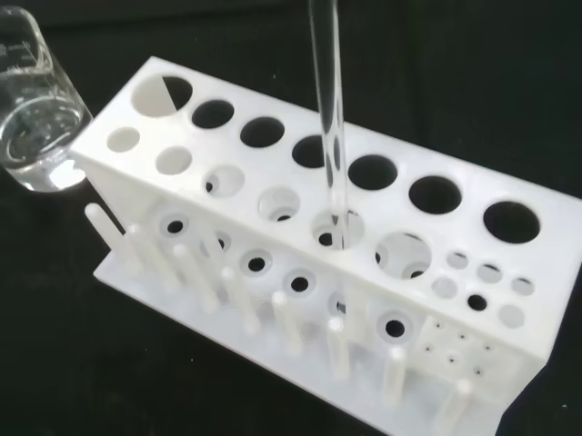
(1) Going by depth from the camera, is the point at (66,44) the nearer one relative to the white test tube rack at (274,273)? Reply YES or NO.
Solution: NO
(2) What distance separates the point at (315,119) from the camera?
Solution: about 26.2 cm
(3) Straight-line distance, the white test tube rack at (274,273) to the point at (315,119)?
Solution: about 9.6 cm
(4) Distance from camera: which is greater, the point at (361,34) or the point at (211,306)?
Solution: the point at (361,34)
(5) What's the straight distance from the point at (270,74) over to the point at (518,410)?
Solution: about 27.2 cm
